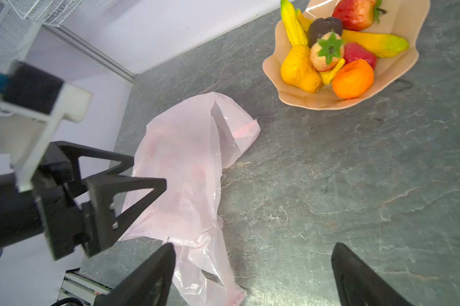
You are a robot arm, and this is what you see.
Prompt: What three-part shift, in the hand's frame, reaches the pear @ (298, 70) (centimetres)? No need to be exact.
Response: 8 cm right, 7 cm up, 28 cm forward

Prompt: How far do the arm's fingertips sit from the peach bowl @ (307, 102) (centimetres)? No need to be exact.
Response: ~28 cm

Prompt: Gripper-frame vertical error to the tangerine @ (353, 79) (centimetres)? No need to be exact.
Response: 6 cm up

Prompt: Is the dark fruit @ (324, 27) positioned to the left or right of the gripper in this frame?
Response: Right

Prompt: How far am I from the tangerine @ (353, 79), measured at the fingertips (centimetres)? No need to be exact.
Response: ~28 cm

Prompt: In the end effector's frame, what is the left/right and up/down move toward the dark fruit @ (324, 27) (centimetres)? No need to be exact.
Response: 12 cm right, 13 cm up

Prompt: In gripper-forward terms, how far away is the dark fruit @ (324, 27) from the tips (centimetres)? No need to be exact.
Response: ~29 cm

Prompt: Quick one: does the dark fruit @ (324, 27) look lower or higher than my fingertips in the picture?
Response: Higher

